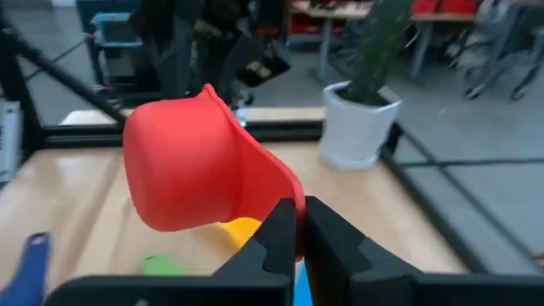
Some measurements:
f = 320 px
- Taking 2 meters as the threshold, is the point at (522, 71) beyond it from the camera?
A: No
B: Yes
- B
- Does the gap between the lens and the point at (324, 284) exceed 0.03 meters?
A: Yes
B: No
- A
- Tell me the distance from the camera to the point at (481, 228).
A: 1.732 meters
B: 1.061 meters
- A
